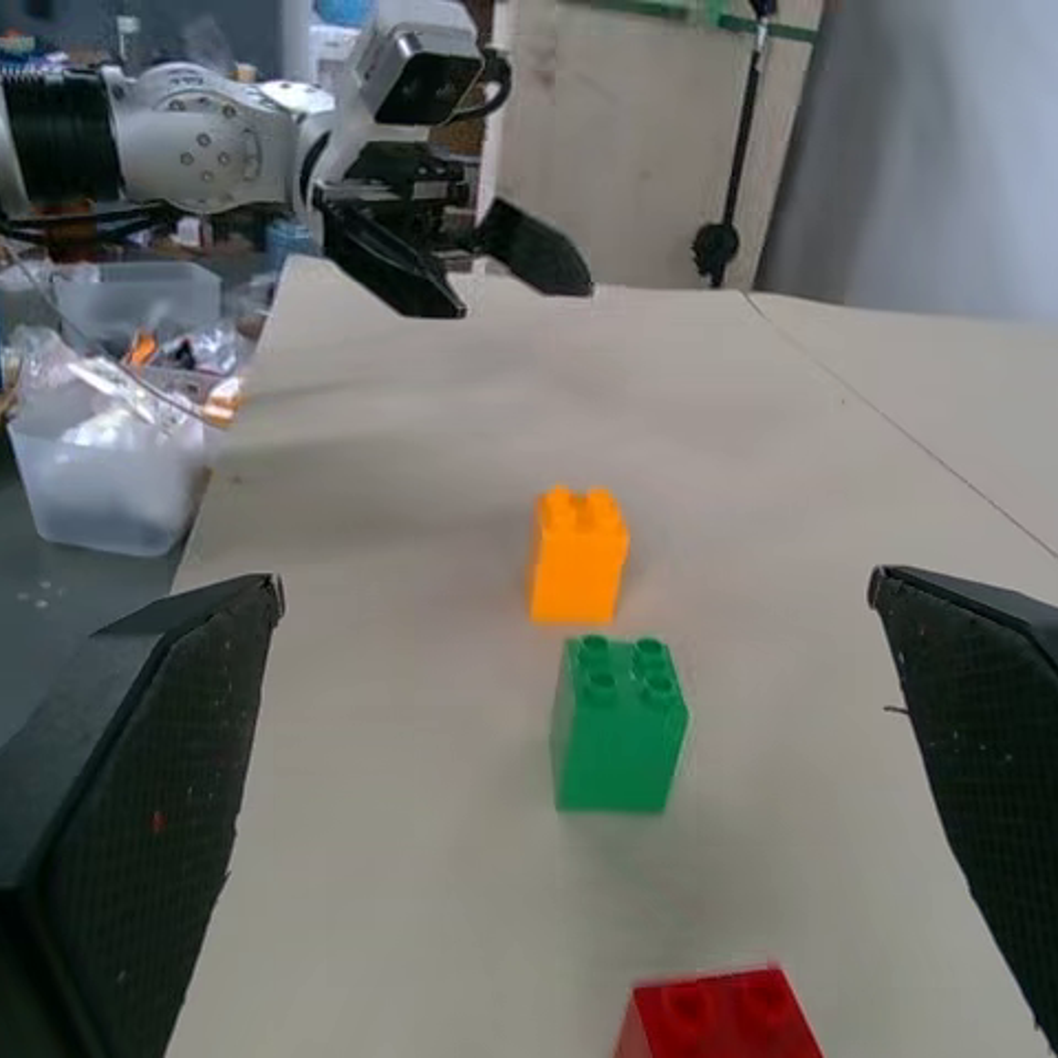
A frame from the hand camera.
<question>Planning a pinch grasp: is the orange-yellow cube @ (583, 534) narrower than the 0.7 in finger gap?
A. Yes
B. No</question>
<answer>B</answer>
